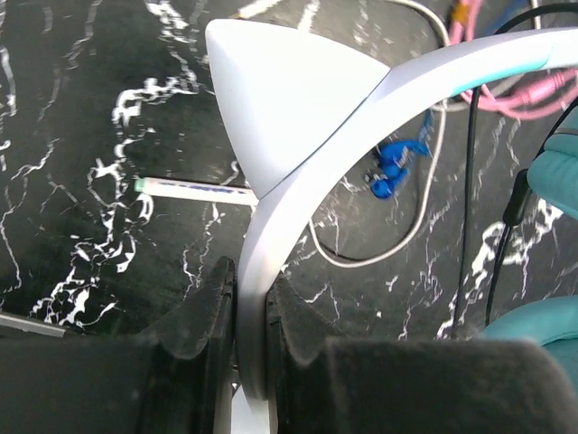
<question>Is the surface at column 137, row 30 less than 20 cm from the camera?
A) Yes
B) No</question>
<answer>B</answer>
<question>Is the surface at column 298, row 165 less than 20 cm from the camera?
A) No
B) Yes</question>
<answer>B</answer>
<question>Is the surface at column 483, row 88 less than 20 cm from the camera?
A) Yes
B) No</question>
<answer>B</answer>
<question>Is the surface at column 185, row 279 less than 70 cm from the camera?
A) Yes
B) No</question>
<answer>A</answer>
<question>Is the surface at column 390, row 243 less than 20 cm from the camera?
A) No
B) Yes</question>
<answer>A</answer>
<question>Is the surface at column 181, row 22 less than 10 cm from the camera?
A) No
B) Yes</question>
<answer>A</answer>
